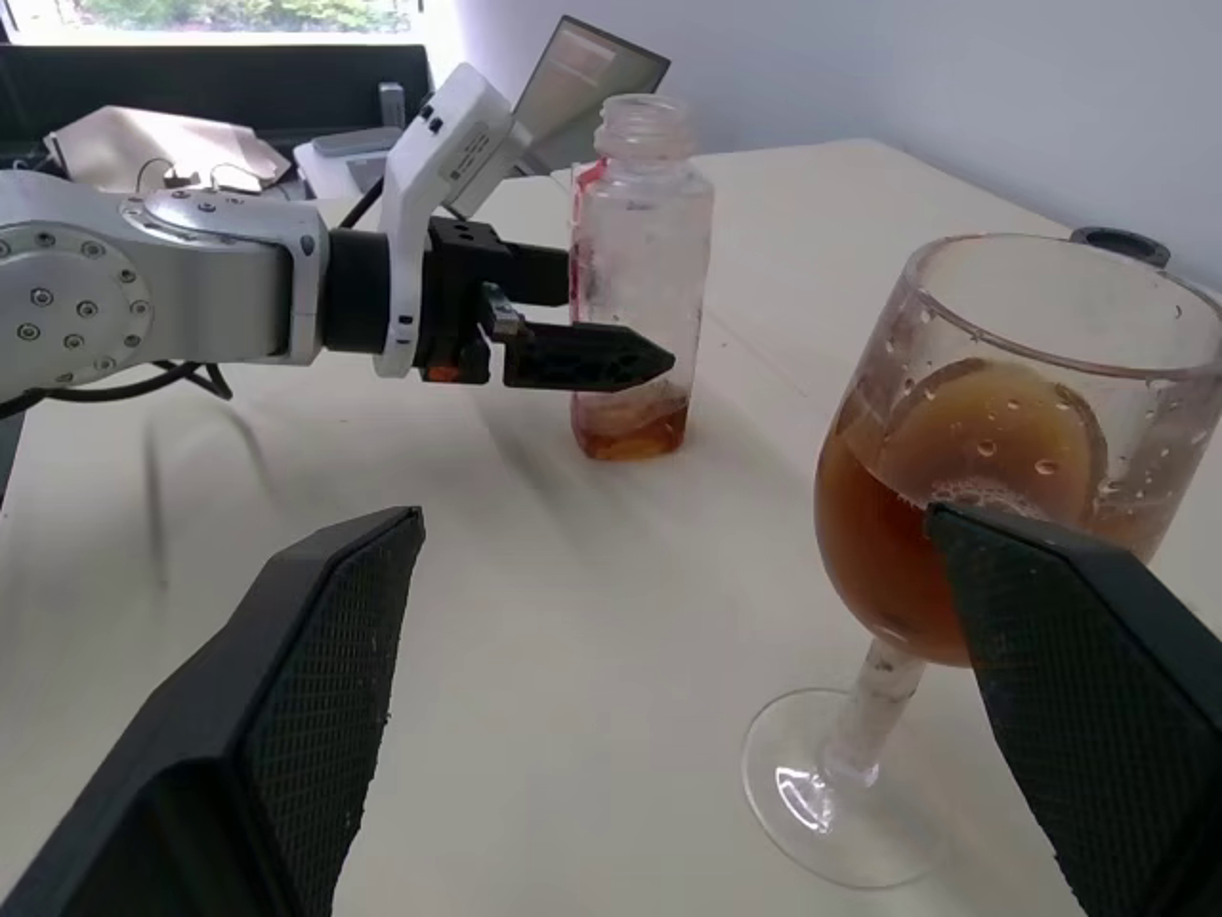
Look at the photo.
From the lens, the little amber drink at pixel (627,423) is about 0.353m away.
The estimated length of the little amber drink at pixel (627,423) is 0.055m.
